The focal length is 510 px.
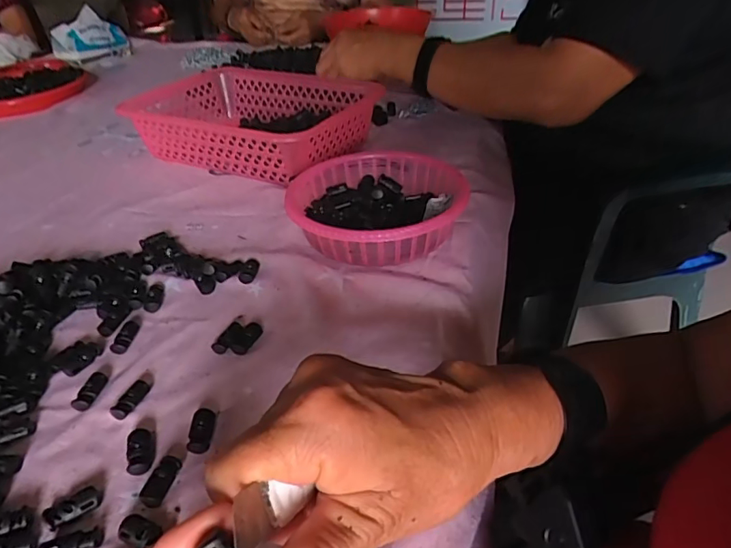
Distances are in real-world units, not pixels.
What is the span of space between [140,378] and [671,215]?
63.1 cm

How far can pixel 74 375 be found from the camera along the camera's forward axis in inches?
14.41

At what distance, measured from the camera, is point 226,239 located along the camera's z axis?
0.509 metres

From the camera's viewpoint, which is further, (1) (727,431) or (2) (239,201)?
(2) (239,201)

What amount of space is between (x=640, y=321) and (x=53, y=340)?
1.004 m

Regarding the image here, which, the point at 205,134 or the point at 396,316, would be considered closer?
the point at 396,316

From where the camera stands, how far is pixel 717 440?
234 mm

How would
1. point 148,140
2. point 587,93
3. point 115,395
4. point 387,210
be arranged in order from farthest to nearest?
1. point 148,140
2. point 587,93
3. point 387,210
4. point 115,395

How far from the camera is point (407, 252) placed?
1.441 feet

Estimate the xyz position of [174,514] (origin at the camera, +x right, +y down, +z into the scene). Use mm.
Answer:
(-106, 133, 283)

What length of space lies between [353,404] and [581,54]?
1.671ft

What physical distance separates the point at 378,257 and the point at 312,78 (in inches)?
14.07

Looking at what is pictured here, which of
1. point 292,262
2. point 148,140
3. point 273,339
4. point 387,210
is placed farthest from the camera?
point 148,140

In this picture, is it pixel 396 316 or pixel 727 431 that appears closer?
pixel 727 431

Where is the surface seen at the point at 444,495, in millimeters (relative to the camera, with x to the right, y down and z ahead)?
(31, 85, 197)

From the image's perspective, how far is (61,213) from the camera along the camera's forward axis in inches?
21.97

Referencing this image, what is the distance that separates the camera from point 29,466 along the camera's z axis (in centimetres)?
30.6

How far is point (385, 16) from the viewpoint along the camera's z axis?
1.085 meters

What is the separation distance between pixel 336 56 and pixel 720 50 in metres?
0.456

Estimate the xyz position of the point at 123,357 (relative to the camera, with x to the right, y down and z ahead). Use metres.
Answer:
(-0.180, 0.062, 0.379)

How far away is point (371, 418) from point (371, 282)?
251 millimetres

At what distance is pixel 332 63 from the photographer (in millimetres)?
699

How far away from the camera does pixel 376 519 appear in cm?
17.8
